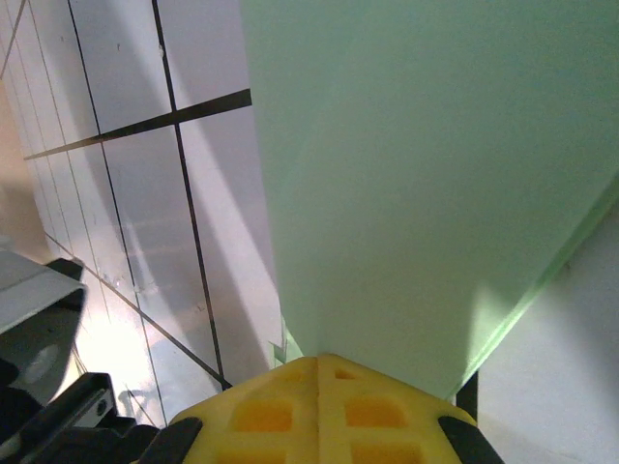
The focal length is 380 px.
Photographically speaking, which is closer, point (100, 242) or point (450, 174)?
point (450, 174)

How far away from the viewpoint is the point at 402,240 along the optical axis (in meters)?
0.07

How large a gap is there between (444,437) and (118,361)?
1.103 feet

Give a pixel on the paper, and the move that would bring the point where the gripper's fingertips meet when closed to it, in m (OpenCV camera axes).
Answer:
[416,174], offset (0.015, -0.044, -0.031)

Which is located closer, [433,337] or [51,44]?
[433,337]

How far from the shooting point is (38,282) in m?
0.09

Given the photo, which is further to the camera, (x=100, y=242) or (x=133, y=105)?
(x=100, y=242)

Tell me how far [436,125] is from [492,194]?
13mm

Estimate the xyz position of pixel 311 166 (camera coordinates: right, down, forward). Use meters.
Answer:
(0.001, -0.014, 0.080)

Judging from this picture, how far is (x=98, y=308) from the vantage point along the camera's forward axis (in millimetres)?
341

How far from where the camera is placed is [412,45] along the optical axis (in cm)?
5.7

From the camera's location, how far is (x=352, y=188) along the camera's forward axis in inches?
2.87

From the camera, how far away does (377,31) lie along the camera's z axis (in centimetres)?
6.1

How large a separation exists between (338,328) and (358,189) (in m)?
0.03

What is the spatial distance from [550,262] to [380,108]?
0.114 ft

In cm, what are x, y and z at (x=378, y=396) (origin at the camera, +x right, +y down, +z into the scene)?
(1.3, 3.0, 7.0)

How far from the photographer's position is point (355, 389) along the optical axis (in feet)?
0.24

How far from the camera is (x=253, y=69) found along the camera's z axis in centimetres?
8.7
